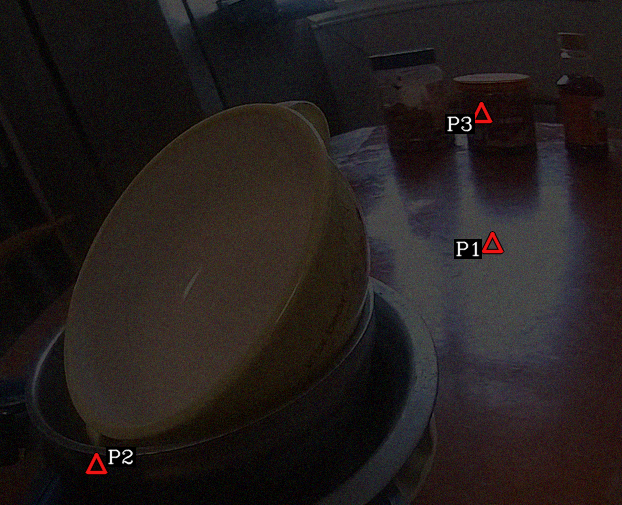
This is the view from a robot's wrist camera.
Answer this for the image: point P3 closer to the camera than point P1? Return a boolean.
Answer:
false
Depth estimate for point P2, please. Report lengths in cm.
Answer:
about 8.9 centimetres
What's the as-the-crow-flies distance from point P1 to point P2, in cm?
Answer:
about 31.7 centimetres
